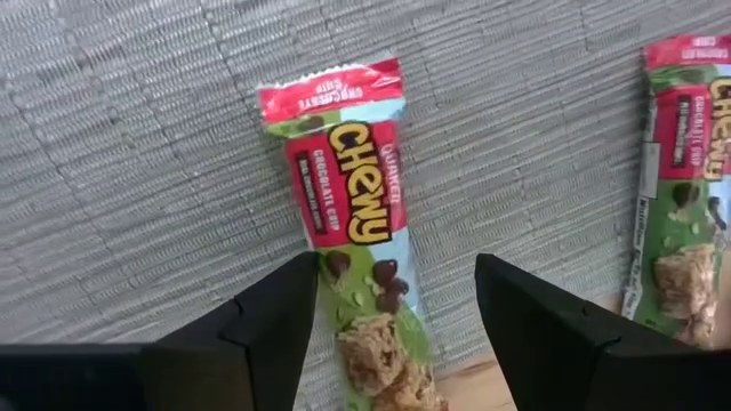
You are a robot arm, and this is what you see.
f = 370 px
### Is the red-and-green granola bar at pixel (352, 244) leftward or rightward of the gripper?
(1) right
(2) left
(2) left

